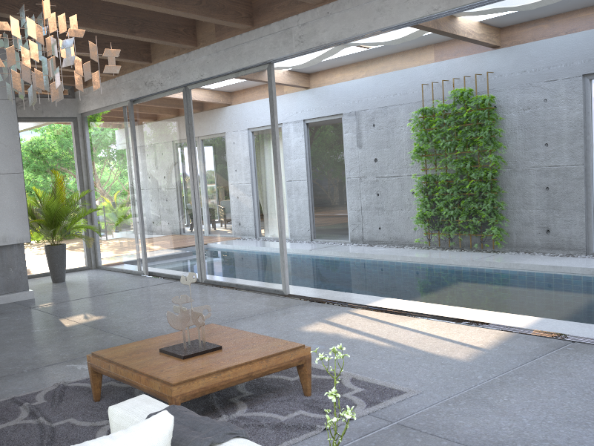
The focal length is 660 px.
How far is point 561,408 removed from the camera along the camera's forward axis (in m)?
3.83

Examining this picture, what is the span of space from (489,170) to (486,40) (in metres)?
1.90

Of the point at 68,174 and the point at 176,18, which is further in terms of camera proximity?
the point at 68,174

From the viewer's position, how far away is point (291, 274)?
990 centimetres

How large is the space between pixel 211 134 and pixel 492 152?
14.3ft

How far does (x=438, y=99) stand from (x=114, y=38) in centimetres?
523

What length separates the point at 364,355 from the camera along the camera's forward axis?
5.14m

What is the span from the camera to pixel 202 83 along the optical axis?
873 centimetres

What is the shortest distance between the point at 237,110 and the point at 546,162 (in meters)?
4.60

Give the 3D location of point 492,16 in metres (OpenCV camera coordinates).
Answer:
(2.76, -2.92, 9.56)

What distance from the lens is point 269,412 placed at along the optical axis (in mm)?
3987

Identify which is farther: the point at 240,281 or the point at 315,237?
the point at 315,237

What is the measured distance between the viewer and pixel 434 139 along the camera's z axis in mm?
10855

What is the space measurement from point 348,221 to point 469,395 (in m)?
8.71

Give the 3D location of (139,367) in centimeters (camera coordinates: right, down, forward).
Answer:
(-95, 88, 393)

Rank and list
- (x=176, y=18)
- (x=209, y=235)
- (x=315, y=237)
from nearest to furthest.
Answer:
1. (x=176, y=18)
2. (x=209, y=235)
3. (x=315, y=237)

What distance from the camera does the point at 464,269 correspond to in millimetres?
9350

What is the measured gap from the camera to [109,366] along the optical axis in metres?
4.12

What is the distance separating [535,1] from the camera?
832 cm

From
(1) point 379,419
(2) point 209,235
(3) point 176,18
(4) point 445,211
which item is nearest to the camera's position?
(1) point 379,419

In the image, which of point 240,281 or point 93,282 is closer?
point 240,281

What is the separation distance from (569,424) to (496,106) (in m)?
7.34

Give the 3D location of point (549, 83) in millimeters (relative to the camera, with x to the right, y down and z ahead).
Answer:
(3572, -1969, 9540)
